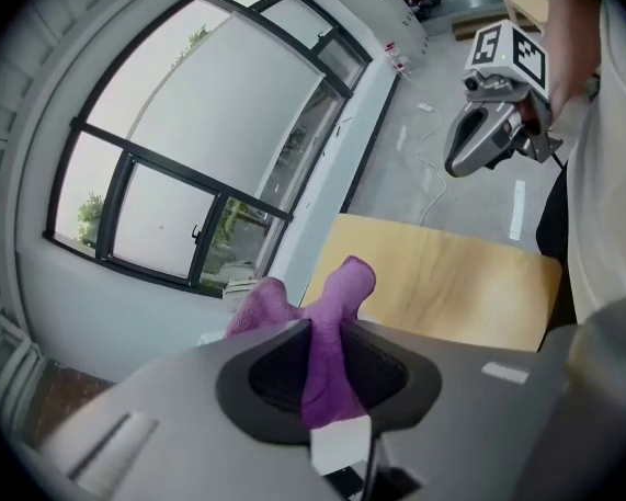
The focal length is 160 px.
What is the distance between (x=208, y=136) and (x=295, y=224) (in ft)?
3.503

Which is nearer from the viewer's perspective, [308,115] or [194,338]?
[194,338]

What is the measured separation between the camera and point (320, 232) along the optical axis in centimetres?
151.5

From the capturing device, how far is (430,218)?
3.179 ft

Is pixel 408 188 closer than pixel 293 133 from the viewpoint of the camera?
Yes

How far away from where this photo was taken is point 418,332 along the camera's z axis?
0.293 meters

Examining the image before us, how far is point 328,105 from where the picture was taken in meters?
1.529

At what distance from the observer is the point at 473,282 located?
23.4 cm

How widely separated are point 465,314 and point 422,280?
0.112m

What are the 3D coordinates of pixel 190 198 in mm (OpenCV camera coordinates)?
(-984, -394, 1121)

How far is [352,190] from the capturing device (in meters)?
1.568

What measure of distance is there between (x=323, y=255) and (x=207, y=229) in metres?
1.156

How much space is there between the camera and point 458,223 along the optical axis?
0.813 metres

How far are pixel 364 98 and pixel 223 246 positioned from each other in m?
2.095

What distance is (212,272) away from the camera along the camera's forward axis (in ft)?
4.751

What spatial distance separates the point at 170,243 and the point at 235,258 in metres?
0.593

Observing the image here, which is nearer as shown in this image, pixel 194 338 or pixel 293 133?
pixel 194 338

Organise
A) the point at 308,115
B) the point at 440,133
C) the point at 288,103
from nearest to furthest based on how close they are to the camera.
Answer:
the point at 440,133 < the point at 288,103 < the point at 308,115

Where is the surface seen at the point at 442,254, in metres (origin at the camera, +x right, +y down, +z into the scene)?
(0.272, 0.013, 0.292)

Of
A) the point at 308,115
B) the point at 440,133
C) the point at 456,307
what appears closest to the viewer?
the point at 456,307

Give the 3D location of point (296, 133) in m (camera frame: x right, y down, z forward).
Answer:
(-0.184, -1.210, 1.473)

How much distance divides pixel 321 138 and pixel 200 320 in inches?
81.87

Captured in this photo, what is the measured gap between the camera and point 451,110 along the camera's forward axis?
89.0cm
